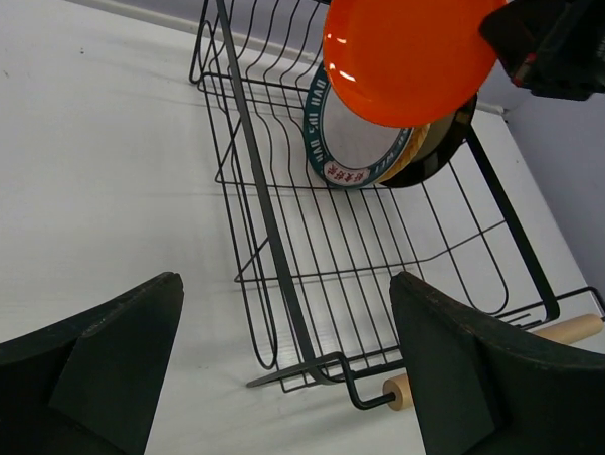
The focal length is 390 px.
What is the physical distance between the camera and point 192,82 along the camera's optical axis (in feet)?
1.681

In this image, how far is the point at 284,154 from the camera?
535 millimetres

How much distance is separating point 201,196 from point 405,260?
29.0 centimetres

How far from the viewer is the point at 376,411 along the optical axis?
0.426m

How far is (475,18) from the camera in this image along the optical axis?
308 mm

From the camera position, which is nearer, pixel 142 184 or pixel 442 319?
pixel 442 319

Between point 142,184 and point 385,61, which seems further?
point 142,184

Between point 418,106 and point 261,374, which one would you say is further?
point 261,374

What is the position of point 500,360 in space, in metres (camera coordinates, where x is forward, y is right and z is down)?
(0.068, 0.035, 0.023)

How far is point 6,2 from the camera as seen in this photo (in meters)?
0.442

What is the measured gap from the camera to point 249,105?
0.546m

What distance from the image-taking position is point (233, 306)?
40.4 cm

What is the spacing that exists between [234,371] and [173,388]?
58 millimetres

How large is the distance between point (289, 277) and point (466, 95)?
0.208 metres

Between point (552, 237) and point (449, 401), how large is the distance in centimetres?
80.8

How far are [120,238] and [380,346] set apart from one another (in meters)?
0.312

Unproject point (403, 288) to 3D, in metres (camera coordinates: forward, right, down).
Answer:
(0.133, 0.034, 0.021)

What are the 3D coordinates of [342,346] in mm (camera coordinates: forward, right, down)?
(439, 44, 134)

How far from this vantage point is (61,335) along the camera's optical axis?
84mm

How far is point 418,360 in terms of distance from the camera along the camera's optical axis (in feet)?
0.381

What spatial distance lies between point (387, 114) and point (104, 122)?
304 millimetres

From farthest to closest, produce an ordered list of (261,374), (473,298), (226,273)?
1. (473,298)
2. (226,273)
3. (261,374)

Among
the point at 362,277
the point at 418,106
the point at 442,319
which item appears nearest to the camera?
the point at 442,319
